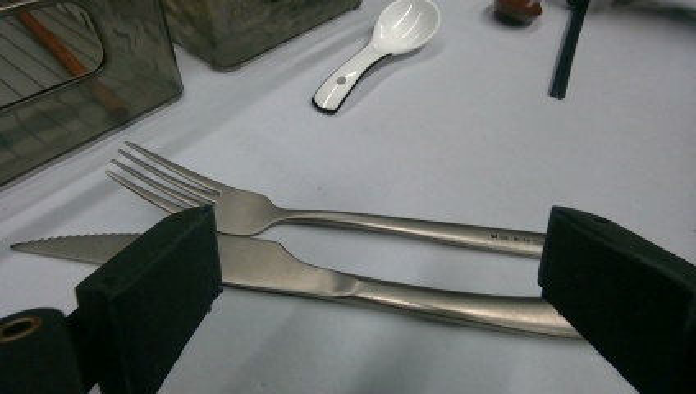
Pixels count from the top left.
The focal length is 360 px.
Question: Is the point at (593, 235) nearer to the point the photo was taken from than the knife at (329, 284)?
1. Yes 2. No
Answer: 1

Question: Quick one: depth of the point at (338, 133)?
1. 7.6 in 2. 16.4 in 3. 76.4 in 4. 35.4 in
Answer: 1

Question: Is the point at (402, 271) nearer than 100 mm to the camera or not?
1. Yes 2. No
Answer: 2

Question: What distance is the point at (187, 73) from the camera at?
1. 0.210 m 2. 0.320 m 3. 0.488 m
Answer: 1

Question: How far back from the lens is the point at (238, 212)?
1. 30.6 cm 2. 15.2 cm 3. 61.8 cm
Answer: 2

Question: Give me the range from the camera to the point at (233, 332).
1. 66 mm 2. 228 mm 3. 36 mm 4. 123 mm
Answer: 4

